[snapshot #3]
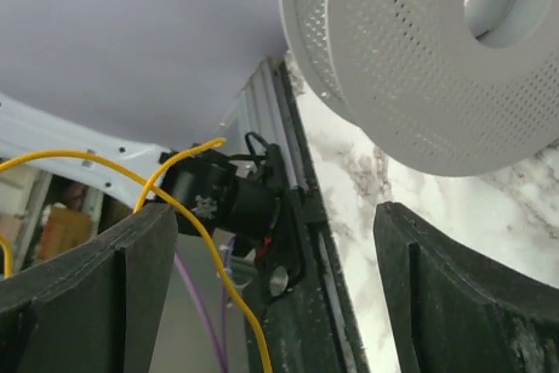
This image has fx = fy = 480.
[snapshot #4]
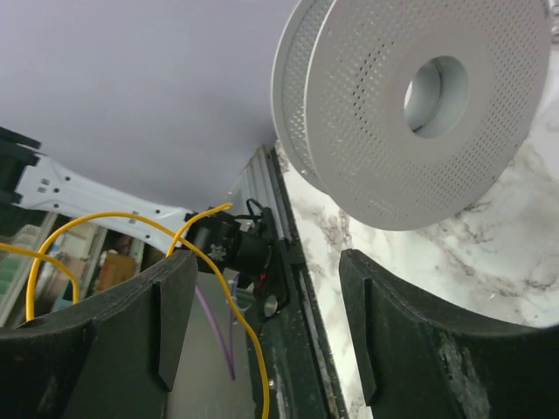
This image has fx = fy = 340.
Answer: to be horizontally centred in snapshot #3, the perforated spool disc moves left.
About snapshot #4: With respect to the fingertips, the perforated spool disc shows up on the right side of the frame.
